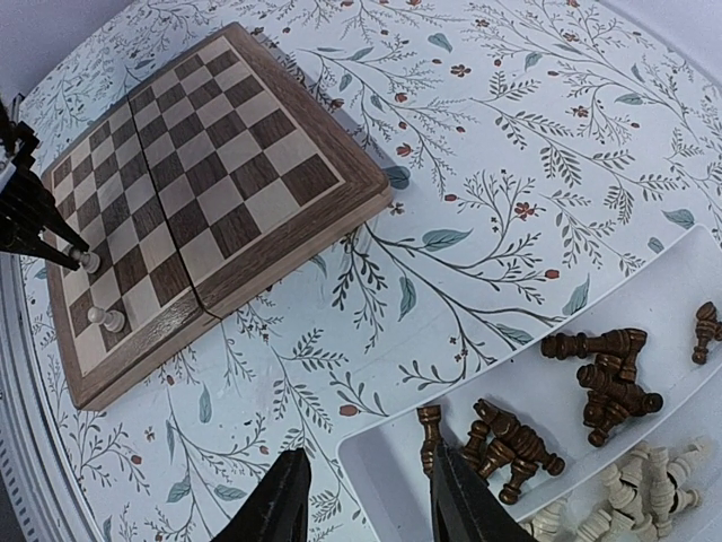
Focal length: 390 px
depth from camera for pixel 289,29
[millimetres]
355 mm
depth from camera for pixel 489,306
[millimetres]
224 mm
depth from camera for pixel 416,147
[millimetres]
271 mm
